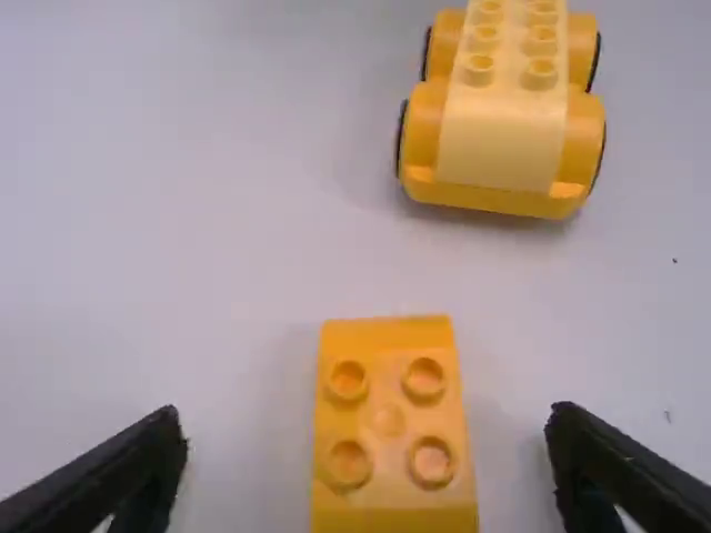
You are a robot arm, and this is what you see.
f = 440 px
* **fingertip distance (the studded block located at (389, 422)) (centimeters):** 1
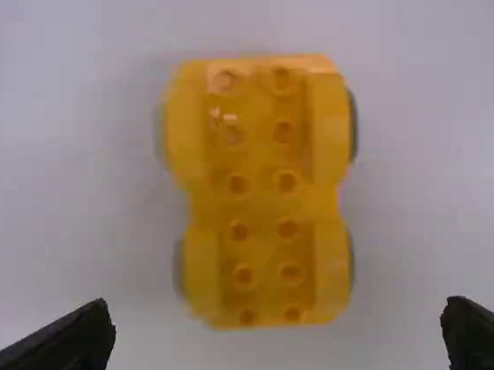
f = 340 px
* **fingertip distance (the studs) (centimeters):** 3
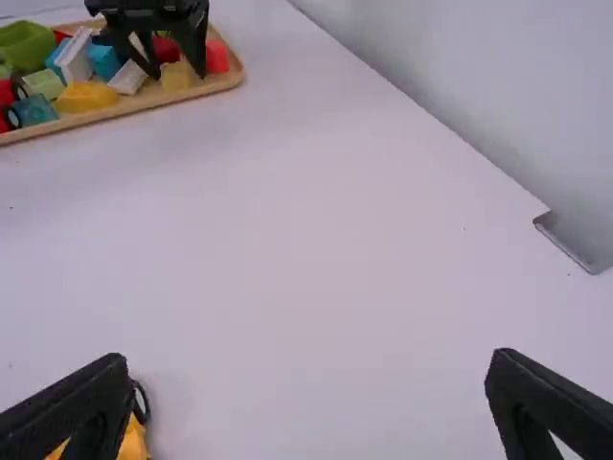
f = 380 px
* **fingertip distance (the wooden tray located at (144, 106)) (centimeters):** 43
